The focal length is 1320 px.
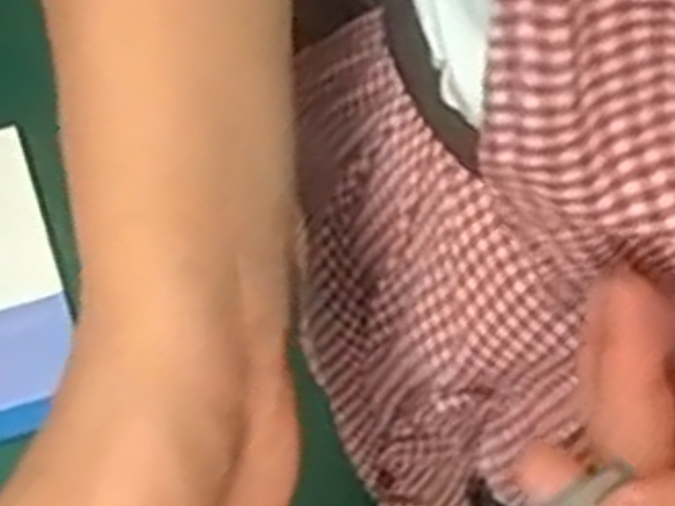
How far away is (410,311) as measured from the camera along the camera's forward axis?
412 millimetres

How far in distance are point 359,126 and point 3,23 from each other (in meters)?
0.26

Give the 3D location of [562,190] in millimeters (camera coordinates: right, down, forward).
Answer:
(40, -11, 239)

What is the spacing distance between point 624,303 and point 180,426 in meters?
0.10

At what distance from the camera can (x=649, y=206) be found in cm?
24.6

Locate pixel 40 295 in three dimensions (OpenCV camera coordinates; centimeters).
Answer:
(-12.8, 1.8, 56.4)

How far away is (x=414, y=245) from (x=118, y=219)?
0.14 metres

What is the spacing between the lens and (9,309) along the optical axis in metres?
0.56

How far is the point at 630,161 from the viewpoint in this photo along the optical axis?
24.1 cm

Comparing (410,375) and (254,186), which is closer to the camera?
(254,186)

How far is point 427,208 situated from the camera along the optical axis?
1.315ft

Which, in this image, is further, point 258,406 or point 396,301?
point 396,301

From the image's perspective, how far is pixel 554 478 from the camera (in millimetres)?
269

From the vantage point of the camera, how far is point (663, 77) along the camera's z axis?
23.3cm

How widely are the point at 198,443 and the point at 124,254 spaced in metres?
0.04

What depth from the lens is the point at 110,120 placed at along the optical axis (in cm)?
30.1

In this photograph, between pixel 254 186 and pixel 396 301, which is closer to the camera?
pixel 254 186

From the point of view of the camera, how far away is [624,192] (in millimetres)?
244

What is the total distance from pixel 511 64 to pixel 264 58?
0.12 meters

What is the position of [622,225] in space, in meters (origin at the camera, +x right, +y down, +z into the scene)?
(0.053, -0.005, 0.248)

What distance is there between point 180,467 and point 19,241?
315 mm
